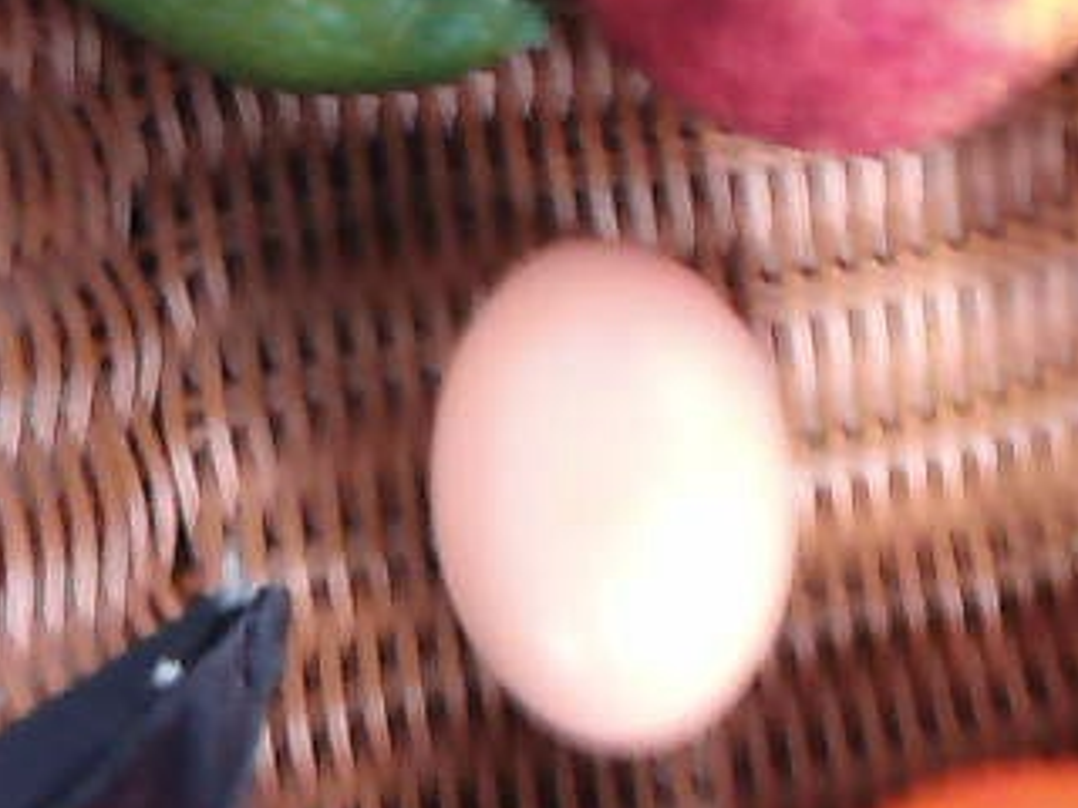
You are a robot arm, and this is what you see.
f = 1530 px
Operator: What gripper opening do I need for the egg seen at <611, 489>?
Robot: 4.2cm
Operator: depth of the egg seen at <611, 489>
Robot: 17.1cm
